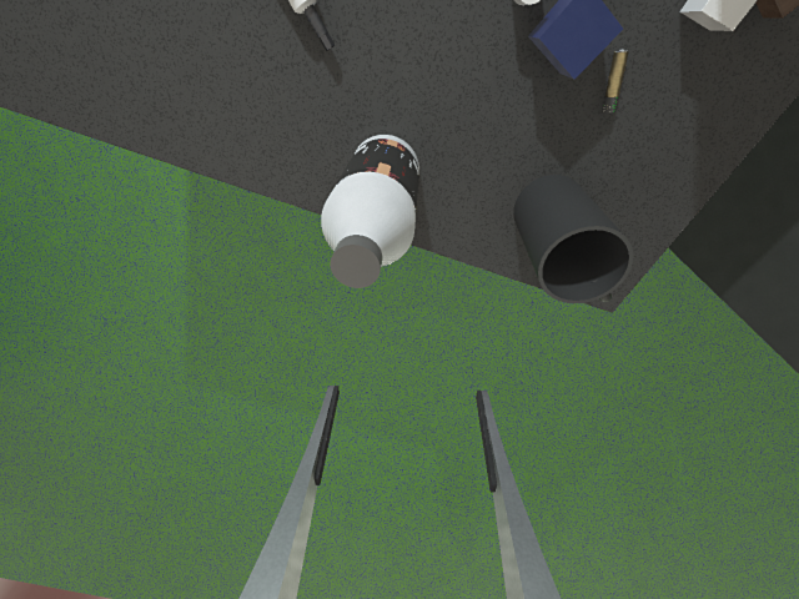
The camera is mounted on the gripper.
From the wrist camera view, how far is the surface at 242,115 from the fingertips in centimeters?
approx 33.3 cm
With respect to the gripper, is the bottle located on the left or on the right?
Left, no doubt.
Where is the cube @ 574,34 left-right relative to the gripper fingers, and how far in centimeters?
Looks like 11.2 cm right.
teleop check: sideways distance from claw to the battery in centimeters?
Roughly 16.1 cm right.
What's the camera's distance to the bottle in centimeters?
It's 24.9 cm away.
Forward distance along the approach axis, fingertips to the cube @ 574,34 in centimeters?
About 24.2 cm, forward only.
